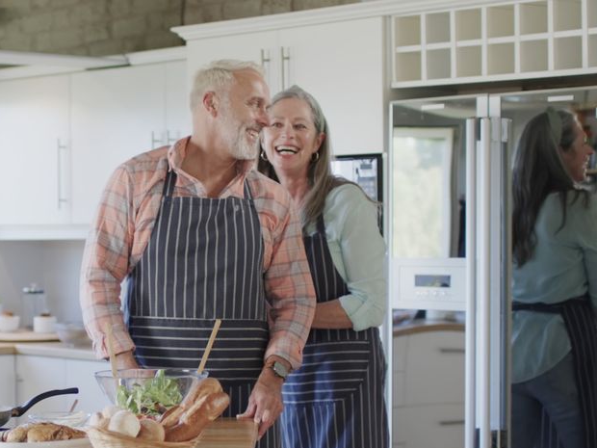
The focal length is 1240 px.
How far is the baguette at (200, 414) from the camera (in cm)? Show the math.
Edges: (170, 443), (224, 392)
Physical size ≈ 13.0 cm
Size in pixels = √((224 - 170)² + (443 - 392)²) = 74 px
Depth = focal length · physical size / size in pixels = 1240 · 13.0 / 74 = 217.8 cm
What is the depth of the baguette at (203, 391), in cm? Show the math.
Edges: (182, 402), (220, 385)
Physical size ≈ 7.6 cm
Size in pixels = √((220 - 182)² + (402 - 385)²) = 42 px
Depth = focal length · physical size / size in pixels = 1240 · 7.6 / 42 = 224.4 cm
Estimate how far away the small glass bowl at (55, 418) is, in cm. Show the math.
Edges: (28, 418), (88, 418)
Physical size ≈ 12.2 cm
Size in pixels = 88 - 28 = 60 px
Depth = focal length · physical size / size in pixels = 1240 · 12.2 / 60 = 252.1 cm
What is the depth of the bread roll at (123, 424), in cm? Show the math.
Edges: (108, 417), (142, 428)
Physical size ≈ 5.9 cm
Size in pixels = √((142 - 108)² + (428 - 417)²) = 36 px
Depth = focal length · physical size / size in pixels = 1240 · 5.9 / 36 = 203.2 cm
